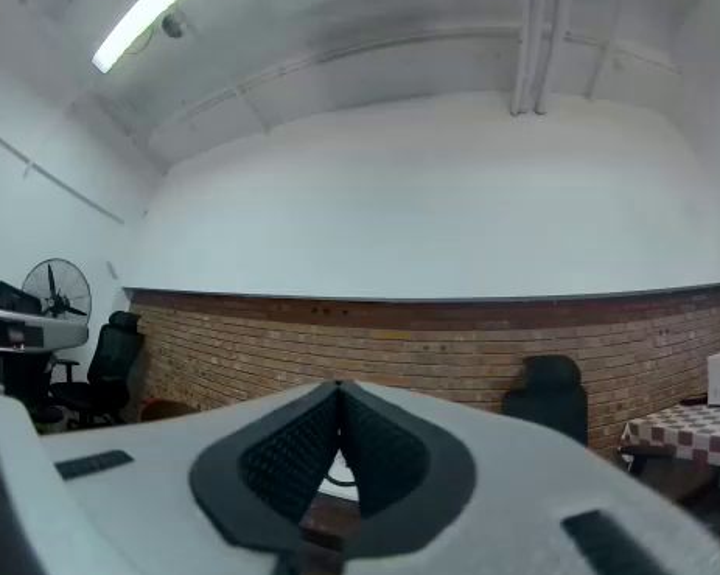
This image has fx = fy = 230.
Distance of the spot at [386, 292] from the lens? Use a full sentence.

The camera depth at the spot at [386, 292] is 114.6 cm.

If you measured straight from the spot at [369, 160] to the spot at [527, 168] with a ruler, what would you get? Use a full sentence.

The spot at [527, 168] lies at a distance from the spot at [369, 160] of about 99.3 cm.

Which is closer to where the photo was taken from, the spot at [252, 274] or the spot at [304, 476]? Use a full sentence.

The nearer to the camera, of the spot at [252, 274] and the spot at [304, 476], is the spot at [304, 476].

Distance of the spot at [447, 409] from the lens? Use a full sentence.

The camera sees the spot at [447, 409] at a depth of 8.7 cm.

